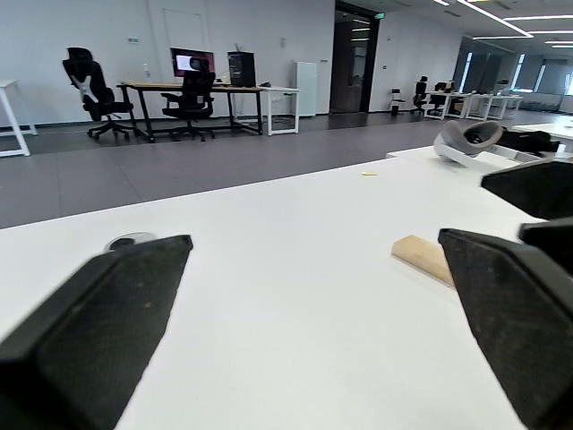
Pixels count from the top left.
how far away is the surface at [277, 246] from the camera in this shot
No need to be exact. Say it as you would aloud.
fourteen inches
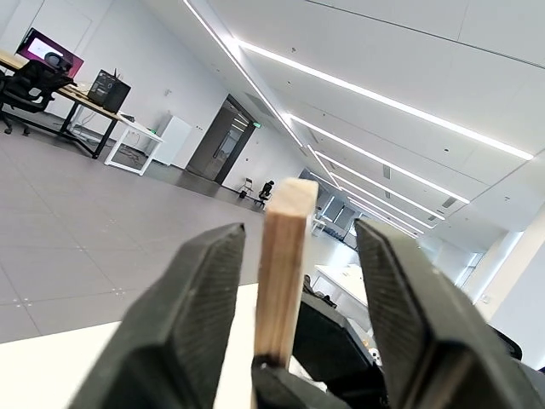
how far away is the surface at [27, 345] from the camera in this shot
No need to be exact. Say it as you would aloud.
fifteen inches
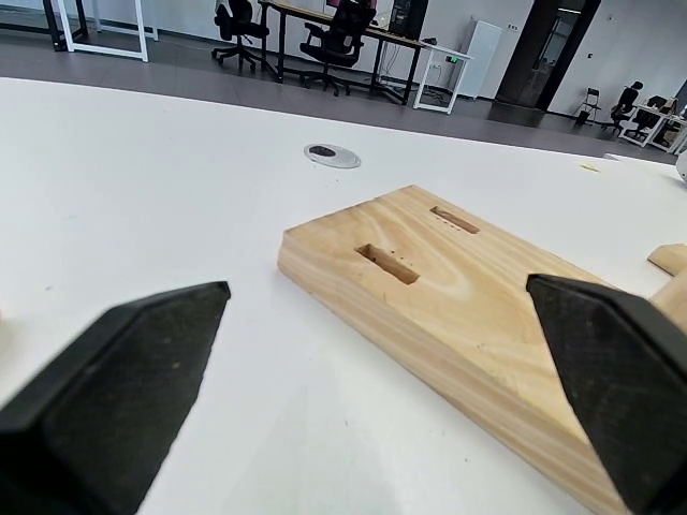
how far away is the surface at [471, 240] from the camera in this shot
No need to be exact. Say it as you would aloud.
nine inches
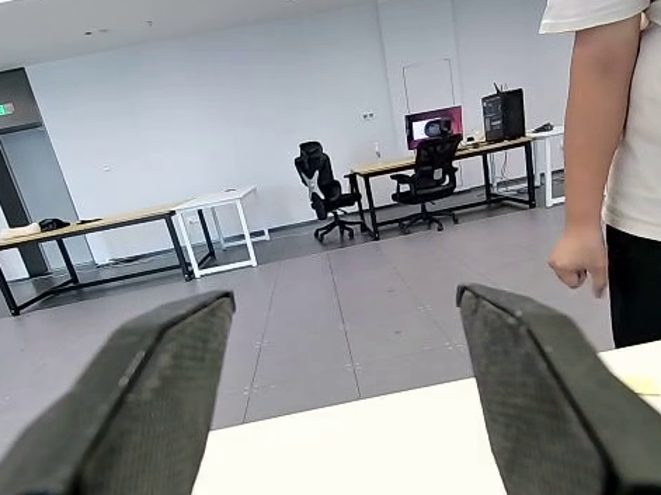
how far away is the surface at [195, 476] from the camera in this shot
No need to be exact. Say it as you would aloud.
three inches
